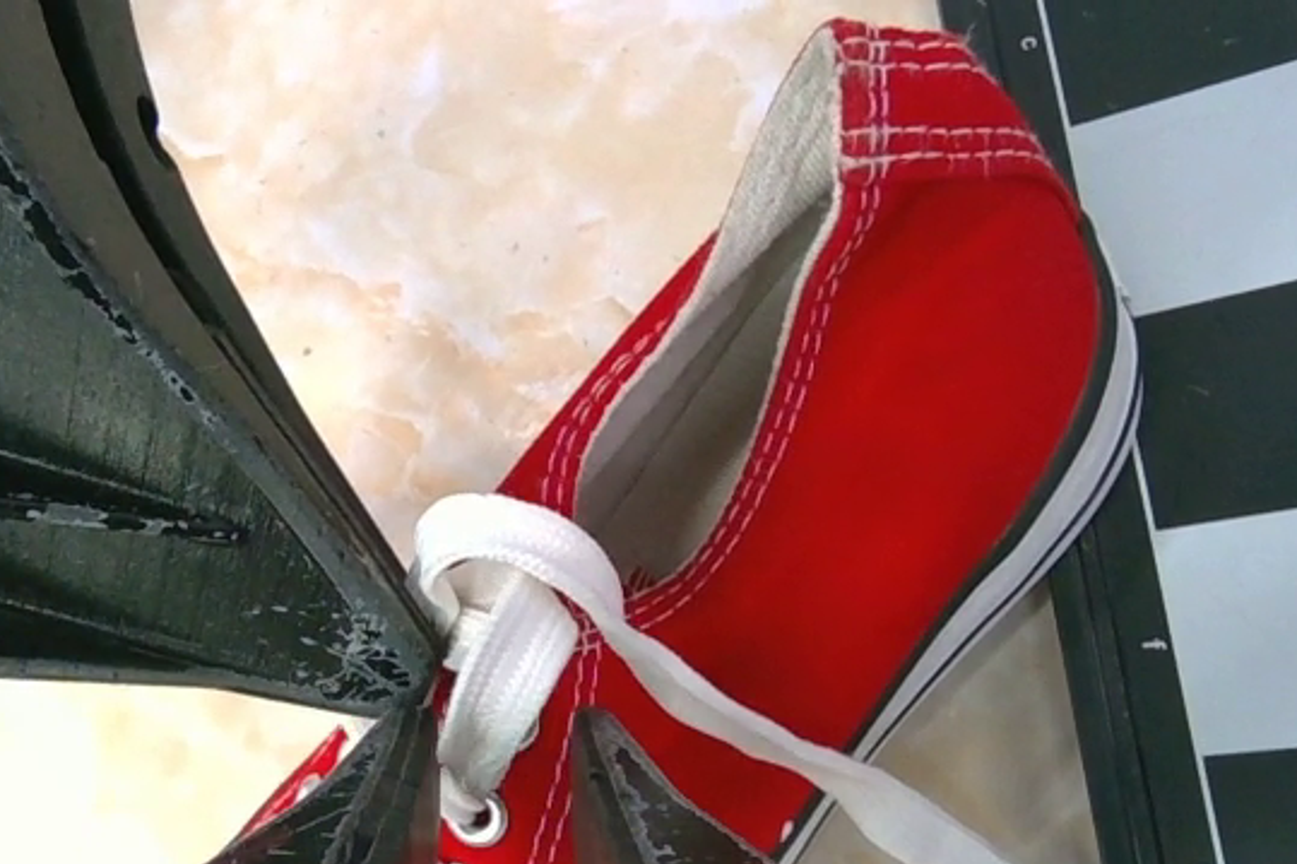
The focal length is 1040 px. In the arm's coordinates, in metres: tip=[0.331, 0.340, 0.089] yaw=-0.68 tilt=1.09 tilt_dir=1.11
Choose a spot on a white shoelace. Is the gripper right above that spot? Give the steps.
White shoelace: pixel (506, 559)
Going straight down, the gripper lands at: (498, 728)
Gap right in the picture ~ 0.007 m
Gap up in the picture ~ 0.021 m
Picture right, in the arm's axes = (cos(yaw), sin(yaw)) = (cos(-0.68), sin(-0.68)) = (0.778, -0.629)
Picture up, in the arm's axes = (-sin(yaw), cos(yaw)) = (0.629, 0.778)
Move = gap right * picture right + gap up * picture up = 0.007 * (0.778, -0.629) + 0.021 * (0.629, 0.778) = (0.019, 0.012) m
Target = tip + move = (0.331, 0.340) + (0.019, 0.012) = (0.350, 0.352) m
Length of the move = sqrt(0.019**2 + 0.012**2) = 0.022 m
Lined up (within 0.02 m)? 0.022 >= 0.02, so no
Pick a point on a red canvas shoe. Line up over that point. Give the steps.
Red canvas shoe: pixel (819, 470)
Going straight down, the gripper lands at: (498, 728)
Gap right in the picture ~ 0.046 m
Gap up in the picture ~ 0.035 m
Picture right, in the arm's axes = (cos(yaw), sin(yaw)) = (cos(-0.68), sin(-0.68)) = (0.778, -0.629)
Picture up, in the arm's axes = (-sin(yaw), cos(yaw)) = (0.629, 0.778)
Move = gap right * picture right + gap up * picture up = 0.046 * (0.778, -0.629) + 0.035 * (0.629, 0.778) = (0.058, -0.002) m
Target = tip + move = (0.331, 0.340) + (0.058, -0.002) = (0.389, 0.338) m
Length of the move = sqrt(0.058**2 + (-0.002)**2) = 0.058 m
Lined up to begin with (within 0.02 m)? 0.058 >= 0.02, so no
